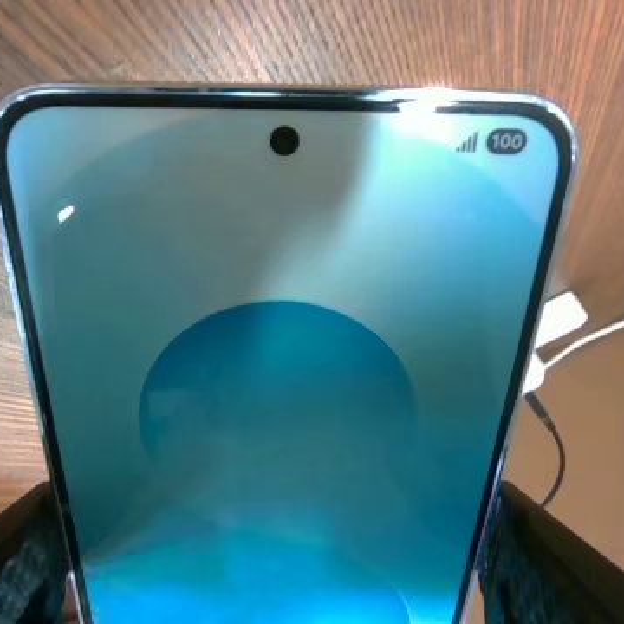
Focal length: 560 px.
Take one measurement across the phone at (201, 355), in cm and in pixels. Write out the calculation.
Actual size ≈ 6.9 cm
Opposite edges: (26, 355), (527, 355)
Size in pixels = 527 - 26 = 501 px
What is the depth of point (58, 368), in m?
0.08
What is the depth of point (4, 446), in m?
0.29
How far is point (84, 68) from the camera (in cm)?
12.5
